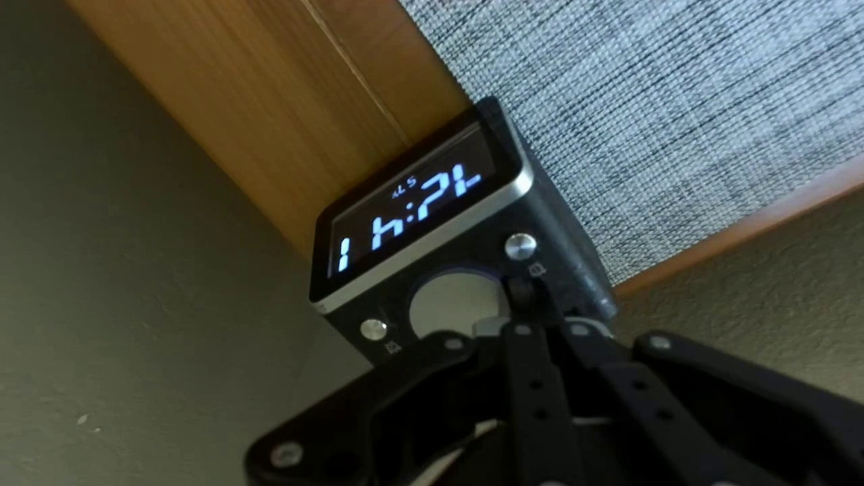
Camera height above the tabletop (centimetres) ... 21.3
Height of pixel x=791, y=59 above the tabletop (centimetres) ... 0.0
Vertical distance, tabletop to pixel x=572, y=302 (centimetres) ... 6.6
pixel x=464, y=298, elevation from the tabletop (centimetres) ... 6.7
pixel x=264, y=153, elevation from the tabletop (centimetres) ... 0.0
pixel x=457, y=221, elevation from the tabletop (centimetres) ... 6.0
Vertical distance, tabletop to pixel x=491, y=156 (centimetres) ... 4.1
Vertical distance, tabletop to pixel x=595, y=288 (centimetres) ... 6.3
